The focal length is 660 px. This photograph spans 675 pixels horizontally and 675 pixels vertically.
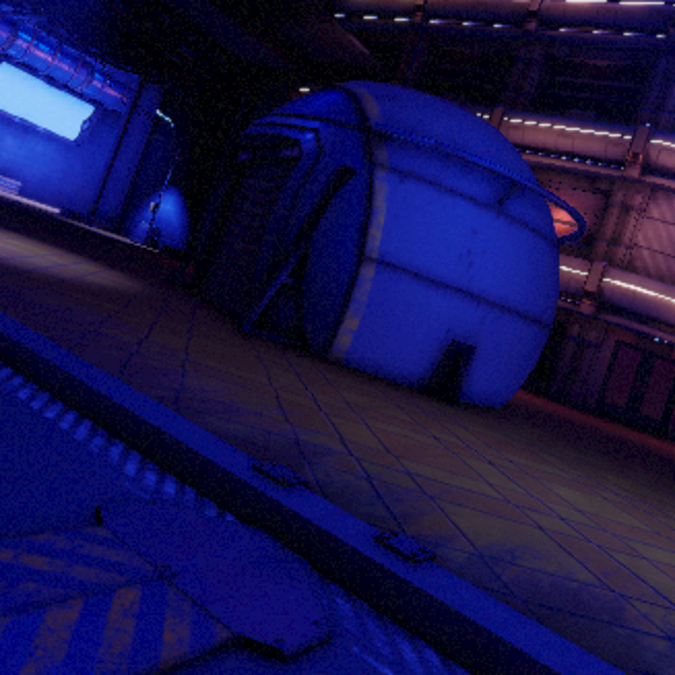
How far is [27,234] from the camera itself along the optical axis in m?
14.4

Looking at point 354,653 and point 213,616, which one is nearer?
point 213,616

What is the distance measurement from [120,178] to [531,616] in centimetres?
3399

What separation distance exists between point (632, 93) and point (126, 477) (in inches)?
927

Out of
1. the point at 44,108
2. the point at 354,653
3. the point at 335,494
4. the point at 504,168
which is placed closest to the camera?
the point at 354,653

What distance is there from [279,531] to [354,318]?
714 cm

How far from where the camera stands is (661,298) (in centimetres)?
2017

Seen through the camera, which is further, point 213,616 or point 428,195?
point 428,195

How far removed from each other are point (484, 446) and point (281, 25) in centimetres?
2193

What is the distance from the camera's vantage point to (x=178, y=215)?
31160 mm

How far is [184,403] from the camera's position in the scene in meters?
4.77

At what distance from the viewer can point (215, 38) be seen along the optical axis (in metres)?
26.7

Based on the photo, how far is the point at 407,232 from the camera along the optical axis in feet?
33.2

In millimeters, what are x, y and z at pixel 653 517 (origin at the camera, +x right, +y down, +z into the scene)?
(3176, 1746, 6880)

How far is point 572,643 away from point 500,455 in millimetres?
4451

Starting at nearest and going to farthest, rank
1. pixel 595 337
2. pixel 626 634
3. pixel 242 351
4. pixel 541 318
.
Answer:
pixel 626 634
pixel 242 351
pixel 541 318
pixel 595 337

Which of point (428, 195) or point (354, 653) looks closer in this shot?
point (354, 653)

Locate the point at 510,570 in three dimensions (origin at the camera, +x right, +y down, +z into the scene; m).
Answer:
(0.93, 1.22, 3.72)

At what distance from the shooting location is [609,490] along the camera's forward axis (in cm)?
760

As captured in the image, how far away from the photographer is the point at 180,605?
2412mm

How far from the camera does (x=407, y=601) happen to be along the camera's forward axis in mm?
2954

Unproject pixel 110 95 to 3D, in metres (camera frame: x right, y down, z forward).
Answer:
(-14.19, -15.25, 39.85)

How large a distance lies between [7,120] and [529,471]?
41626mm
